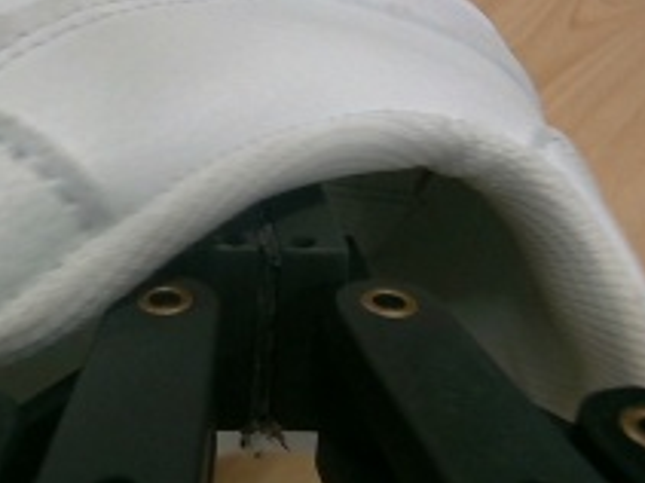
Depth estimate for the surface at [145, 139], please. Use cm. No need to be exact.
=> About 8 cm from the camera.
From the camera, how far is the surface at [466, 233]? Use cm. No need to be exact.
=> I'd estimate 12 cm.
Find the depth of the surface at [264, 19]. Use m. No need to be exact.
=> Roughly 0.10 m.
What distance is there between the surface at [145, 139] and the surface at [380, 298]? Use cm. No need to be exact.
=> About 4 cm apart.
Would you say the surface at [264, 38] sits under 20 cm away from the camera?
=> yes
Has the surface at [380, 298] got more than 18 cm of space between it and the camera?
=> no
